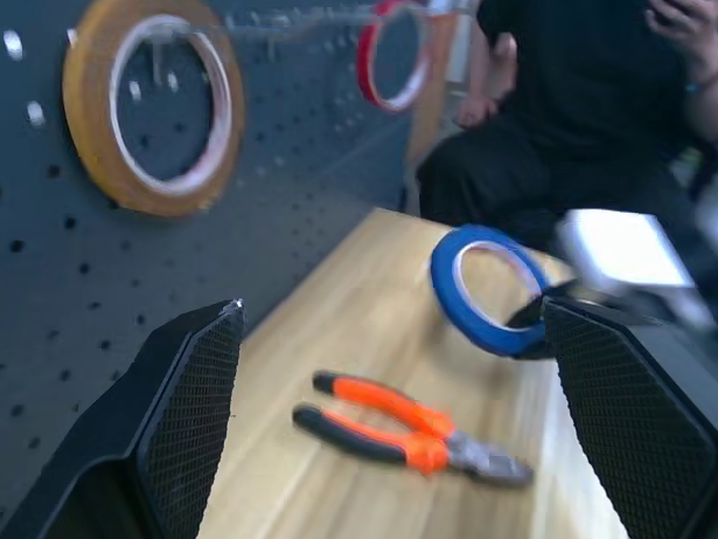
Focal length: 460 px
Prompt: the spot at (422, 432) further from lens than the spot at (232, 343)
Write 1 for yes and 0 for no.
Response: 1

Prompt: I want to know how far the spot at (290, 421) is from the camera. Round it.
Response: Approx. 0.30 m

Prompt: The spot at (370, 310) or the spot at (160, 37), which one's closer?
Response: The spot at (160, 37)

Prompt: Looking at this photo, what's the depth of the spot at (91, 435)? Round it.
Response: Approx. 0.06 m

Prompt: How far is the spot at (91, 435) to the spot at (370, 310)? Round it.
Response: Approx. 0.35 m

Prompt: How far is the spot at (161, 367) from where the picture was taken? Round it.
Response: Approx. 0.07 m

